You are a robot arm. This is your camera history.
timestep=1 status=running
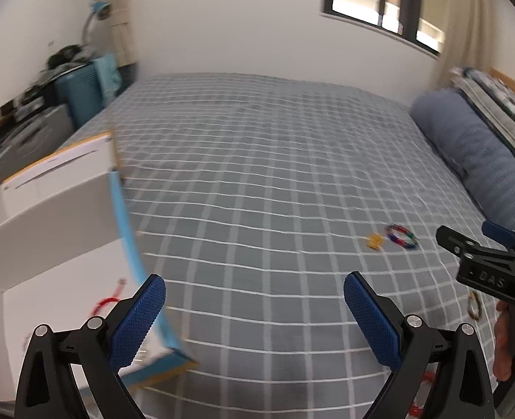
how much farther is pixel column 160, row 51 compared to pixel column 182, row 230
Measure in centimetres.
55.0 centimetres
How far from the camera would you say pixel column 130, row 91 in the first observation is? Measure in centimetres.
85.1 centimetres
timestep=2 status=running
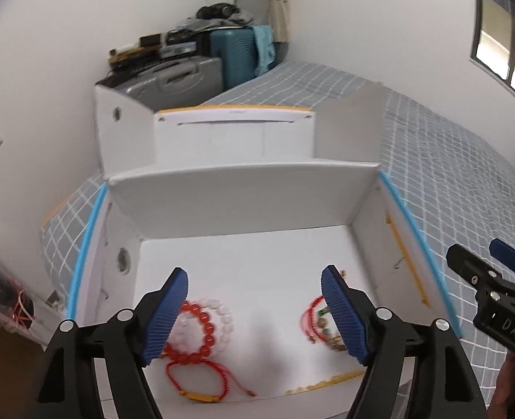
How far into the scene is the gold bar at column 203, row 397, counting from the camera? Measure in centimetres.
16.9 centimetres
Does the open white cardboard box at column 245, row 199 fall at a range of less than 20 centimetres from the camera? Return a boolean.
False
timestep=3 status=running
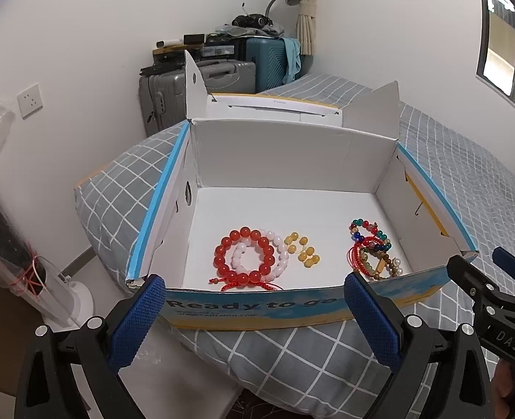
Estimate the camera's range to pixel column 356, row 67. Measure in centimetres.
99.7 centimetres
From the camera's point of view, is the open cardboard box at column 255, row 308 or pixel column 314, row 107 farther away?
Pixel column 314, row 107
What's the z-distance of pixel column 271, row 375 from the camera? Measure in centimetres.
19.1 centimetres
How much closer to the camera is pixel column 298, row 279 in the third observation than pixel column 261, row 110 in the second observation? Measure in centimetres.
17.5 centimetres
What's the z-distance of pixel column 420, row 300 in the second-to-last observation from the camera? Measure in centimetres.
17.6 centimetres
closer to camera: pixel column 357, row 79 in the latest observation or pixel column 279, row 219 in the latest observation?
Pixel column 279, row 219 in the latest observation
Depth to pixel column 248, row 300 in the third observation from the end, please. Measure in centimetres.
25.8 centimetres
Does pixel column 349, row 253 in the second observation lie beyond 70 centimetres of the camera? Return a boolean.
False
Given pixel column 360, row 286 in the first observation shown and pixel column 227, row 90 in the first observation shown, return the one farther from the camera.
Pixel column 227, row 90 in the first observation shown
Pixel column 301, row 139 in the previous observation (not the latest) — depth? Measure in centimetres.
45.9 centimetres
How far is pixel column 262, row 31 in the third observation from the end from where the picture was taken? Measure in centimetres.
81.6 centimetres
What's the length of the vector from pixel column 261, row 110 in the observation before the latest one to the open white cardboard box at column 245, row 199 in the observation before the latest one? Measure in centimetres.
25.8 centimetres
